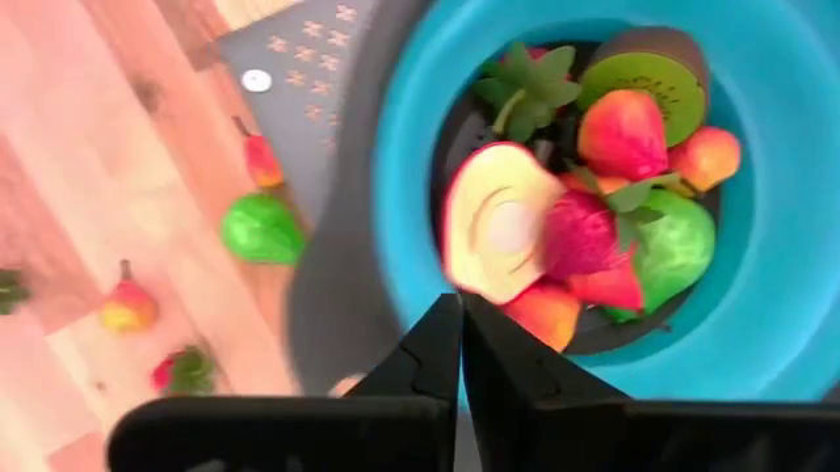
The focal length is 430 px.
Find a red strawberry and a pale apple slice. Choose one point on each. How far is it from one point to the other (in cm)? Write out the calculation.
Red strawberry: at (582, 253), depth ~ 14.8 cm
Pale apple slice: at (505, 190), depth ~ 16.0 cm
Difference across the image ~ 3.3 cm
Depth difference = 16.0 - 14.8 = 1.2 cm
Total distance = sqrt(difference across the image**2 + depth difference**2) = sqrt(3.3**2 + 1.2**2) = 3.5 cm
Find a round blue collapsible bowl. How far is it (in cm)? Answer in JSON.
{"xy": [751, 348], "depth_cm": 16.3}
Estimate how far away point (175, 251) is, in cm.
30.7
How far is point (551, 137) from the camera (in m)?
0.173
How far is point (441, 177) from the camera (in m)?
0.181
